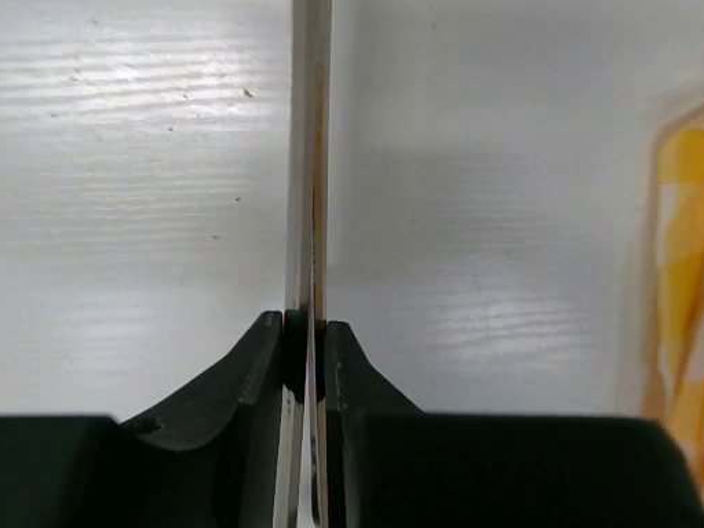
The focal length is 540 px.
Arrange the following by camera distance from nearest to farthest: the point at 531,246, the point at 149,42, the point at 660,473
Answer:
1. the point at 660,473
2. the point at 149,42
3. the point at 531,246

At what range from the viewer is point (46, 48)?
5.78 inches

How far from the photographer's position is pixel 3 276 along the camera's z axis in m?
0.167

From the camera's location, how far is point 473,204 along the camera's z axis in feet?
0.559

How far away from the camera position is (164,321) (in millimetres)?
176

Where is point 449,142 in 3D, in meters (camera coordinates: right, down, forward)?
(0.029, -0.036, 0.164)

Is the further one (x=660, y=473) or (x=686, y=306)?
(x=686, y=306)

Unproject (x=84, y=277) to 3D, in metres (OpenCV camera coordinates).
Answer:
(-0.086, 0.004, 0.169)

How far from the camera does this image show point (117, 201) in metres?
0.162

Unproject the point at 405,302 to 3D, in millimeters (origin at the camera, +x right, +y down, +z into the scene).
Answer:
(18, 13, 180)

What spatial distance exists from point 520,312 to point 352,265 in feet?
0.194

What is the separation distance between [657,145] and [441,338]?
89 mm

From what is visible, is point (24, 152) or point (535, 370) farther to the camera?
point (535, 370)

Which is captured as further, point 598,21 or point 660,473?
point 598,21

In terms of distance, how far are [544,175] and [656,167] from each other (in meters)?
0.034

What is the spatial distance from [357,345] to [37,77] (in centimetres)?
11.9

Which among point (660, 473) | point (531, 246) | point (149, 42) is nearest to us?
point (660, 473)

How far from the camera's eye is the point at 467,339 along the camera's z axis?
0.186m

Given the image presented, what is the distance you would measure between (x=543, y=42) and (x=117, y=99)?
12.3 cm

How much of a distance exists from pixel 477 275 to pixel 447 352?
2.9 centimetres

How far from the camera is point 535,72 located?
0.159m

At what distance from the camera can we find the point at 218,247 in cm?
16.9

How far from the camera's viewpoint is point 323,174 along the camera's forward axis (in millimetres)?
164
